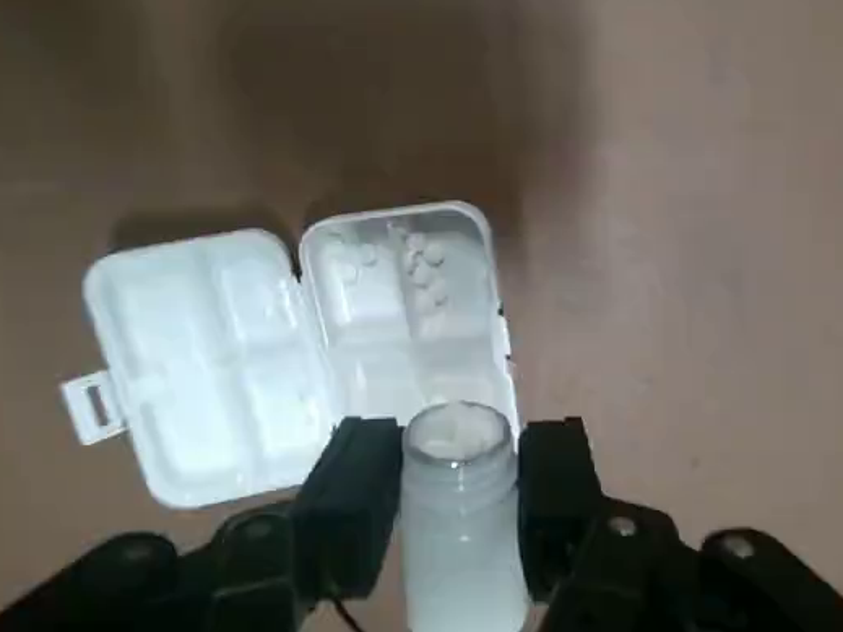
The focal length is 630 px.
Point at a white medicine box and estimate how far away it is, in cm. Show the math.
Position in the image: (239, 358)
Edge pixels: (63, 395), (502, 318)
Apparent size = sqrt((502 - 63)^2 + (395 - 318)^2) = 446 px
Physical size: about 16.3 cm
Distance from the camera = focal length * physical size / apparent size = 630 * 16.3 / 446 = 23.0 cm
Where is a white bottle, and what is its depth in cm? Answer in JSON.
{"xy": [458, 499], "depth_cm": 12.9}
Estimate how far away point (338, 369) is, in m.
0.252
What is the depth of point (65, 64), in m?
0.236
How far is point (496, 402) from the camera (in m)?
0.243
